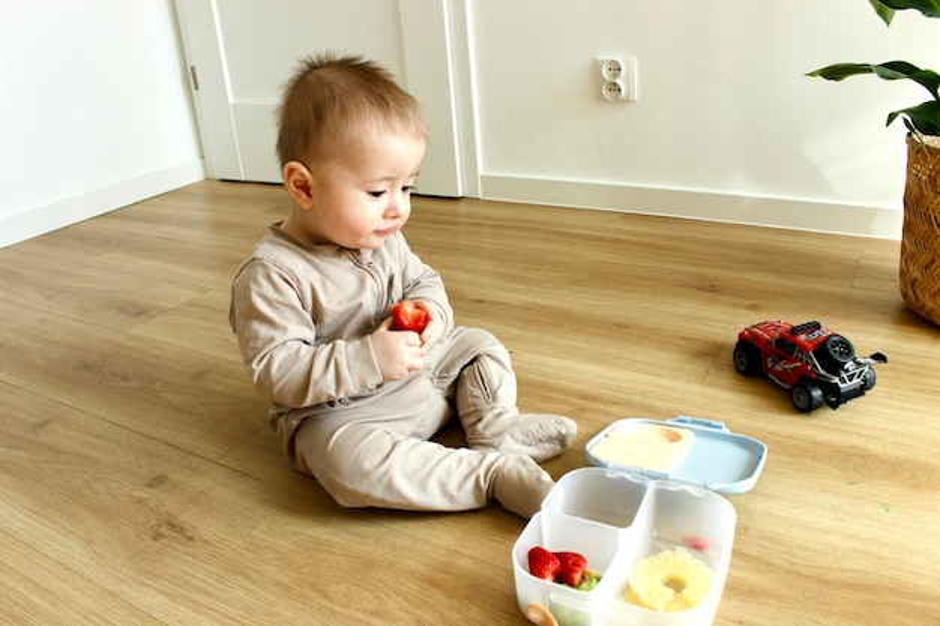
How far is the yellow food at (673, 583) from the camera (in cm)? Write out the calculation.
Endpoints: (627, 579), (714, 578)
True size ≈ 9.1 cm
Size in pixels = √((714 - 627)² + (579 - 578)²) = 87 px
Focal length ≈ 820 px
Depth = focal length · true size / size in pixels = 820 · 9.1 / 87 = 85.8 cm
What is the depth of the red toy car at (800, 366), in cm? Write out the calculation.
Endpoints: (739, 332), (865, 394)
True size ≈ 20.0 cm
Size in pixels = √((865 - 739)² + (394 - 332)²) = 140 px
Depth = focal length · true size / size in pixels = 820 · 20.0 / 140 = 117.1 cm
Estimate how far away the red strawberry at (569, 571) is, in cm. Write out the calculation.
Endpoints: (571, 551), (571, 587)
True size ≈ 3.6 cm
Size in pixels = 587 - 551 = 36 px
Depth = focal length · true size / size in pixels = 820 · 3.6 / 36 = 82.0 cm
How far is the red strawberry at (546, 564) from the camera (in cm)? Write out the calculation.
Endpoints: (543, 547), (544, 580)
True size ≈ 3.3 cm
Size in pixels = √((544 - 543)² + (580 - 547)²) = 33 px
Depth = focal length · true size / size in pixels = 820 · 3.3 / 33 = 82.0 cm
